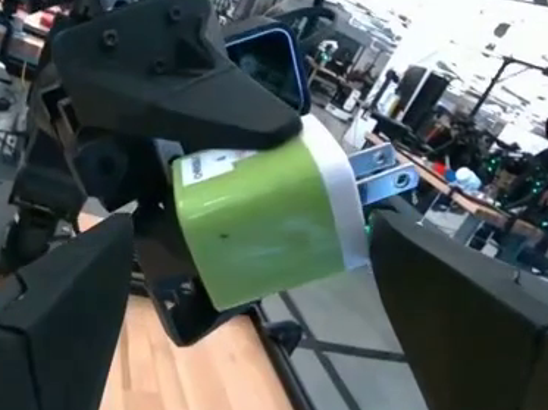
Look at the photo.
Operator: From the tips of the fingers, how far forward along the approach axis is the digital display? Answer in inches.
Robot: 5.0 inches.
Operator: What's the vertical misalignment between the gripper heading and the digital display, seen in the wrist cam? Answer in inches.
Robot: Up 0.8 inches.
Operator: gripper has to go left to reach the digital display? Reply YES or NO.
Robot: NO.
